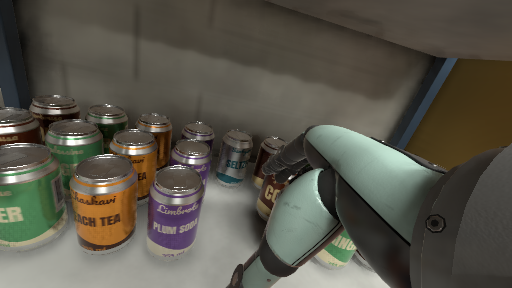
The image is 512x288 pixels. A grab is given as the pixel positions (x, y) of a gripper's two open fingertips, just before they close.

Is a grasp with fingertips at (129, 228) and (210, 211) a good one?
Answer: No

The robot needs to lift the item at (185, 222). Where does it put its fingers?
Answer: [[139, 198], [211, 199]]

